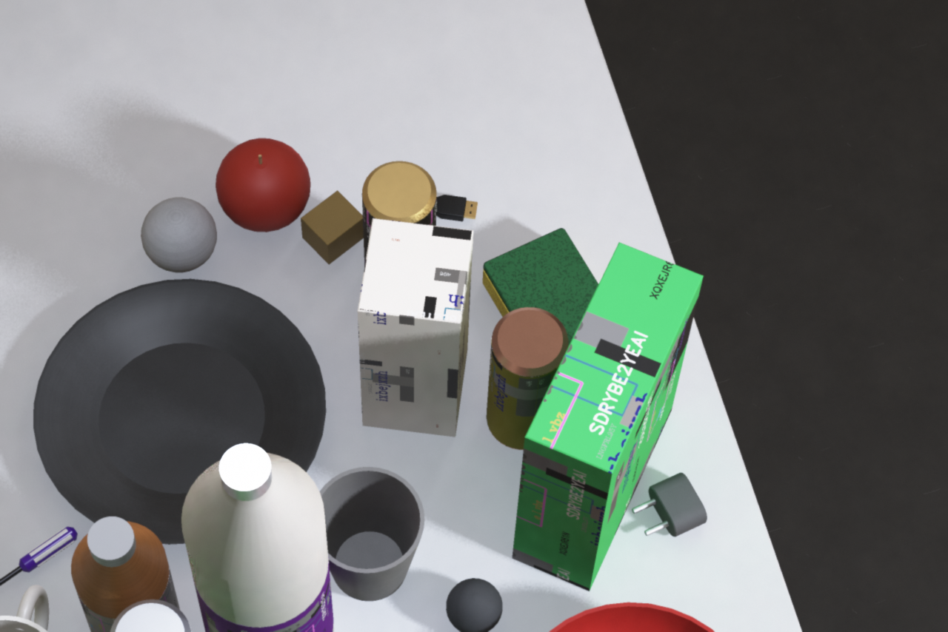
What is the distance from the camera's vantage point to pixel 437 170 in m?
1.849

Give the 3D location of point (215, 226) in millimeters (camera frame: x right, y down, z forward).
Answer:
(-194, -67, 1782)

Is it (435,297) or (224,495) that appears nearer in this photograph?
(224,495)

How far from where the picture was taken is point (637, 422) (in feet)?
5.016

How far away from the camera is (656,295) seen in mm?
1560

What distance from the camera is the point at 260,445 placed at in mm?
1735

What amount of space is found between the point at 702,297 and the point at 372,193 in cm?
94.4

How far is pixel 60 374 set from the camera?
5.721ft

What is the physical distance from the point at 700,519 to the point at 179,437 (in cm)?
38.3

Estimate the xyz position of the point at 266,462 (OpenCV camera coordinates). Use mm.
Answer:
(-122, 86, 1396)

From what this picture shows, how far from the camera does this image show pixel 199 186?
6.028 feet

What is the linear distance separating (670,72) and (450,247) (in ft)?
3.752

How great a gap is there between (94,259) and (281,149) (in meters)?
0.167

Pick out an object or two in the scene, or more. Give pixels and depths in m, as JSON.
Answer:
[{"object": "box", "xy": [603, 415], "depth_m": 1.521}, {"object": "ball", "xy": [474, 605], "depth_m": 1.647}]

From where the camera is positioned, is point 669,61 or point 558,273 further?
point 669,61

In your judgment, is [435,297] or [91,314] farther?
[91,314]

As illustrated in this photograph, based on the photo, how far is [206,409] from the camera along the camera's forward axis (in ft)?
5.733

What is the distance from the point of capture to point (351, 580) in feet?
5.358
